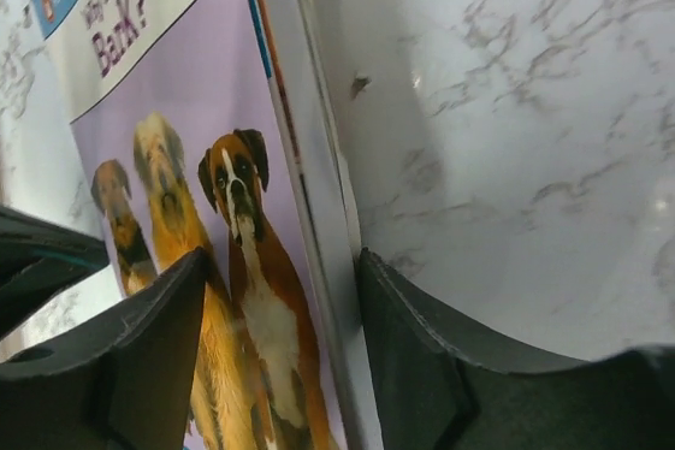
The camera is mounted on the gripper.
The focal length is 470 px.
* **the dogs-cover book at (141, 5) ahead of fingertips along the gripper's axis (cm):** 7.1
* **the dogs-cover book at (141, 5) lateral displacement relative to the gripper (cm):** left by 4.7
